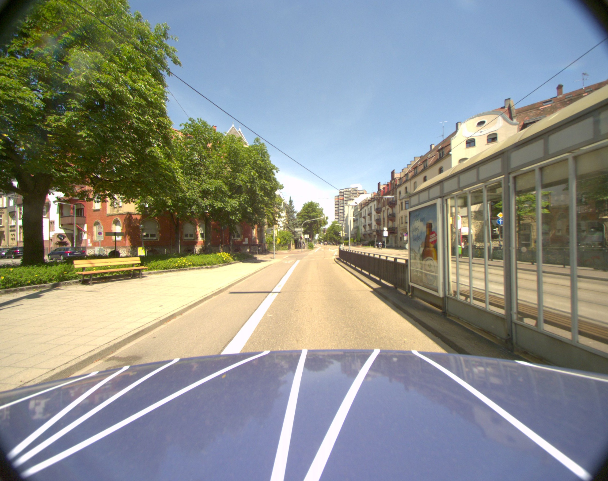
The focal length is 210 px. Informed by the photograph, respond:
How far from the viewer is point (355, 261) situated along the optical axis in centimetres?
1176

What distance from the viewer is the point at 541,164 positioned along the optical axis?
225 centimetres

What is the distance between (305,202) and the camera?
184 feet

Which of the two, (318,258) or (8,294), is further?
(318,258)

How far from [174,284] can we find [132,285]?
4.62ft

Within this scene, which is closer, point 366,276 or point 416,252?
point 416,252

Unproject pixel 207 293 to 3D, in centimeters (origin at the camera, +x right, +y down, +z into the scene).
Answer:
(-329, 170, 721)

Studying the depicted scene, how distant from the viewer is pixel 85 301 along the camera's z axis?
596 centimetres

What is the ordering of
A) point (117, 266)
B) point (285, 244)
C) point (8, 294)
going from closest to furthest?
point (8, 294) < point (117, 266) < point (285, 244)

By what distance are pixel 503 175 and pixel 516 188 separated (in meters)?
0.24

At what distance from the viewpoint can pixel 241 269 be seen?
43.4ft

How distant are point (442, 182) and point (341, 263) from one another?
11.7m

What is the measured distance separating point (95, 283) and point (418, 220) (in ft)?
35.6

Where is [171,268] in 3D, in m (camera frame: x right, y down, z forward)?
(-6.70, 1.26, 10.70)

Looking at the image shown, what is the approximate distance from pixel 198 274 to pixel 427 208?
1063 centimetres

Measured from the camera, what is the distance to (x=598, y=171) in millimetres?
1861

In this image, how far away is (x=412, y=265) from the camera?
5.08 metres

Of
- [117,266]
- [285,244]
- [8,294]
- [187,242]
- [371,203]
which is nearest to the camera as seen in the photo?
[8,294]

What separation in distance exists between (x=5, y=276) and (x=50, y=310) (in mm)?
2582

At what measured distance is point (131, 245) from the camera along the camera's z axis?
25.0 m

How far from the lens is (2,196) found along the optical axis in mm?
8521

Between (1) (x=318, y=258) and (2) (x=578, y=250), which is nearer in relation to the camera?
(2) (x=578, y=250)

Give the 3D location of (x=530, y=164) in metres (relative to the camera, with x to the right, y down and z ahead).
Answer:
(2.47, -0.86, 2.35)
